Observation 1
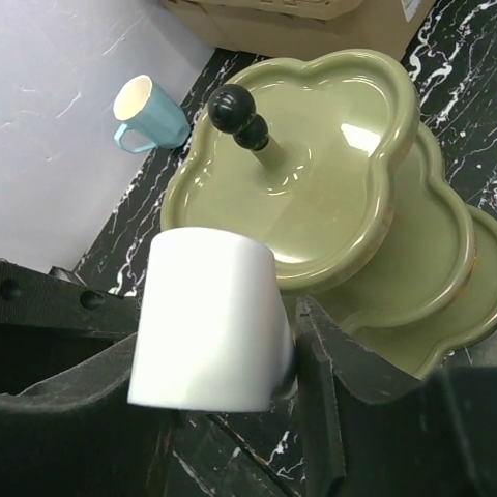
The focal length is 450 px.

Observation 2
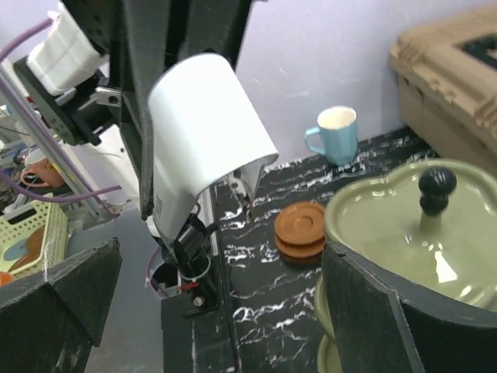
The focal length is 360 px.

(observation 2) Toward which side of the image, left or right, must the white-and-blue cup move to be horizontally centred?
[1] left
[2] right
1
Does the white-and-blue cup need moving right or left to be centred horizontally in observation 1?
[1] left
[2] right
2
